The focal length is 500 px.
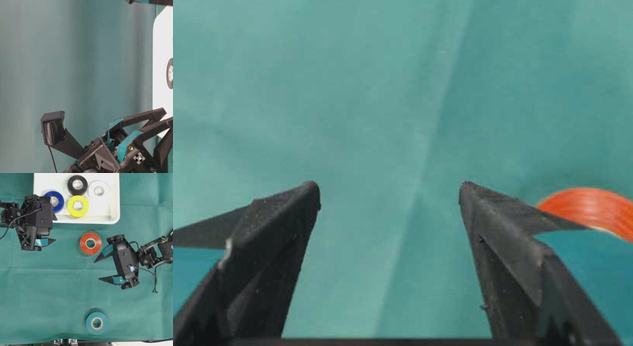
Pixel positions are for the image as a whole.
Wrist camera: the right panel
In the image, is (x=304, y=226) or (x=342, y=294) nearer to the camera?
(x=304, y=226)

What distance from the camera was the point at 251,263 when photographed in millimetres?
101

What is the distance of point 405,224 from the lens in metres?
0.25

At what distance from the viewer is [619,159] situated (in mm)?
265

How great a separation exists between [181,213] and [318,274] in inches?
2.94

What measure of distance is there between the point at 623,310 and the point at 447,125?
19.5cm

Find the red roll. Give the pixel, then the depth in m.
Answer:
(604,210), 0.239 m

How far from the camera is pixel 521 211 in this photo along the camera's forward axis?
118 mm

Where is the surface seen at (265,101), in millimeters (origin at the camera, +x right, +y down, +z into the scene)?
(-73, -38, 266)

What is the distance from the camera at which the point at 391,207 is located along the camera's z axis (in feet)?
0.83

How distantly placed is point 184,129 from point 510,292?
0.20 m

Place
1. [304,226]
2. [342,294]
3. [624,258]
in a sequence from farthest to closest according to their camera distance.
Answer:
[342,294] → [304,226] → [624,258]

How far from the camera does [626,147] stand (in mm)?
267

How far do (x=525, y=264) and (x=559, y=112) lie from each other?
0.630ft

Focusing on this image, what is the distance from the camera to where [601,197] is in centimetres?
24.1

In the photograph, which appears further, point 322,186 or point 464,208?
point 322,186

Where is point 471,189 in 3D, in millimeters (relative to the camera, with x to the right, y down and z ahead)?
(19, 5, 140)

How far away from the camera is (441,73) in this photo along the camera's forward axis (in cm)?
27.6
